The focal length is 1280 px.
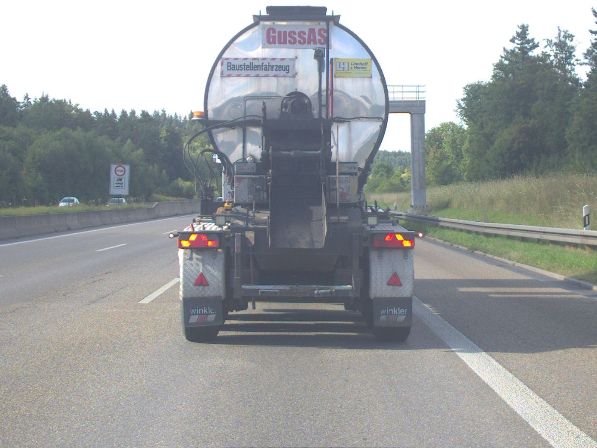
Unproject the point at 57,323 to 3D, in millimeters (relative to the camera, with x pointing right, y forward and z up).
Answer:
(-2945, 15654, -1202)

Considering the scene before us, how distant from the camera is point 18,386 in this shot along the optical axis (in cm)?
1048

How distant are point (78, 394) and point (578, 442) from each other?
13.1 ft

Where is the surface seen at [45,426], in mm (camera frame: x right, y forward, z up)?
(-1710, 8661, -1358)

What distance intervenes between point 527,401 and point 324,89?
4.98 meters

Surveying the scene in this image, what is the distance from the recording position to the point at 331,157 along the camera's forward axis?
43.9 ft

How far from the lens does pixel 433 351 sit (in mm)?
12933

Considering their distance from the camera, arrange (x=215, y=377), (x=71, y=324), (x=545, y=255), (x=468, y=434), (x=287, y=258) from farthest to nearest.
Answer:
1. (x=545, y=255)
2. (x=71, y=324)
3. (x=287, y=258)
4. (x=215, y=377)
5. (x=468, y=434)

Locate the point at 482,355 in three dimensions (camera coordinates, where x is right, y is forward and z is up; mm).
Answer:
(1815, 12598, -1291)

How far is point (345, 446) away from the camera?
7.97 metres

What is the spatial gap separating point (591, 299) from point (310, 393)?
1044cm

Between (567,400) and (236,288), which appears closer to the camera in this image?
(567,400)

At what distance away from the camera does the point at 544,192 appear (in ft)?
174

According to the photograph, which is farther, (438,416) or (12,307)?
(12,307)

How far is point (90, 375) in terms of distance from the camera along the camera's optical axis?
436 inches

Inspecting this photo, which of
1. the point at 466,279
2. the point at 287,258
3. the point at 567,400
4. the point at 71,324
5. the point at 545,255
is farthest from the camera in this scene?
the point at 545,255

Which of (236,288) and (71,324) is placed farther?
(71,324)

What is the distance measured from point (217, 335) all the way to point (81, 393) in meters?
3.11

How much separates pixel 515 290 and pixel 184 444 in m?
14.2

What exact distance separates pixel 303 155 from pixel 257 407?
4.47 meters

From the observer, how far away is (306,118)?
13.5 m

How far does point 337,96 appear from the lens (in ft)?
44.7

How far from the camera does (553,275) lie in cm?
2607
